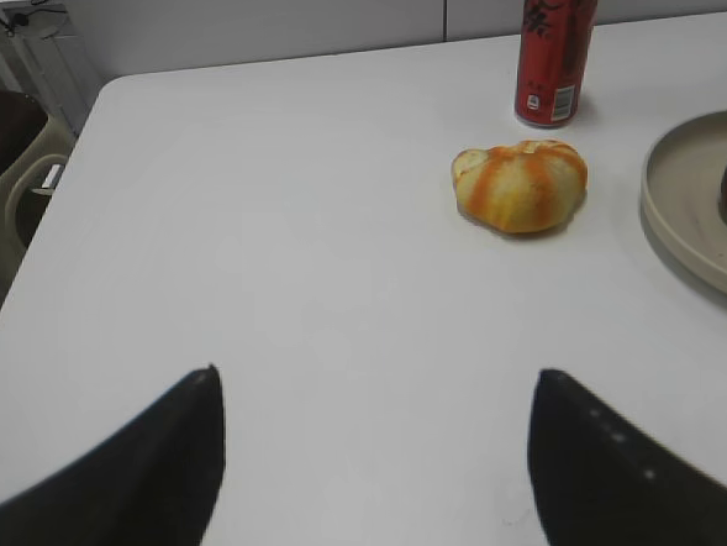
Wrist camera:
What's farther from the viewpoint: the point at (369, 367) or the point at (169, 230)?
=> The point at (169, 230)
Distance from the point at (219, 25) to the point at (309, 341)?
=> 39.0 cm
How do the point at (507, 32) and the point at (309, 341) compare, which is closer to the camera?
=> The point at (309, 341)
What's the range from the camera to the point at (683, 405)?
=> 35.3 cm
